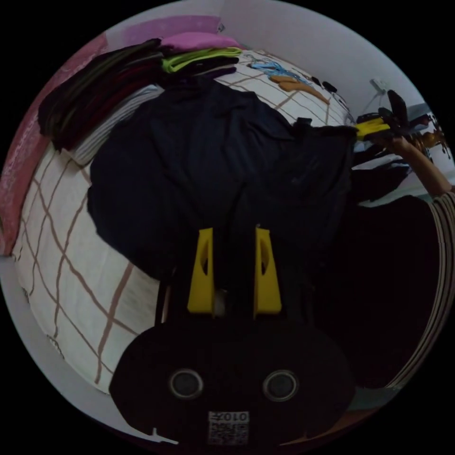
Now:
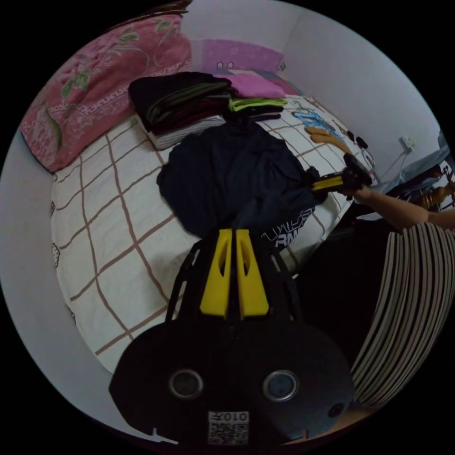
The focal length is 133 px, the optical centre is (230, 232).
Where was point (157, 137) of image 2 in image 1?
[72, 151]
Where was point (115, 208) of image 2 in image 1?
[67, 274]
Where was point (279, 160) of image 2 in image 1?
[257, 118]
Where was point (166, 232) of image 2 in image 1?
[134, 289]
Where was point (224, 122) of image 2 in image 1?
[162, 90]
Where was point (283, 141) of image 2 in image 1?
[251, 92]
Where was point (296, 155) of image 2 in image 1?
[274, 107]
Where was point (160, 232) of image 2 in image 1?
[127, 292]
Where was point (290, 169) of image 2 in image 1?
[275, 126]
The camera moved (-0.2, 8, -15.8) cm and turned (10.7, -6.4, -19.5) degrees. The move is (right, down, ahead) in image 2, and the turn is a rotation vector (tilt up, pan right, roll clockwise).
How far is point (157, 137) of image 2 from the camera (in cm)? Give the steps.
Match in image 1: (72, 151)
Lens distortion: too large to triangulate
Depth: about 36.3 cm
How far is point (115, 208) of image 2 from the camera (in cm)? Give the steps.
Match in image 1: (67, 274)
Lens distortion: too large to triangulate
Depth: about 34.3 cm
